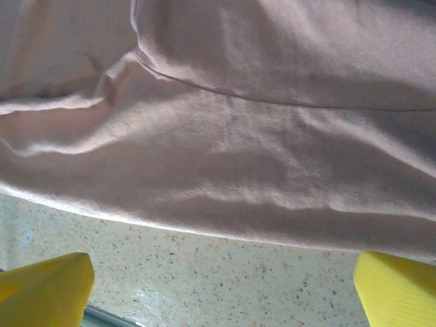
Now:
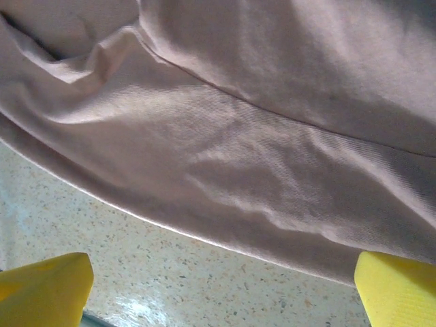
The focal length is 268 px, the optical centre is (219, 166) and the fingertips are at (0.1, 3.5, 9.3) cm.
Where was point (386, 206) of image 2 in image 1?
[382, 165]
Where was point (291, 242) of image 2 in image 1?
[303, 221]
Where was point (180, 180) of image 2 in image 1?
[188, 181]
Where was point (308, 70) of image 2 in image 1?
[287, 58]
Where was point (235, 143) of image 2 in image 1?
[236, 137]
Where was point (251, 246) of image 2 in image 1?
[266, 232]
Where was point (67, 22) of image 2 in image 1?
[75, 62]
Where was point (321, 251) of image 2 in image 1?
[332, 223]
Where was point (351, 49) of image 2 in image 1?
[319, 31]
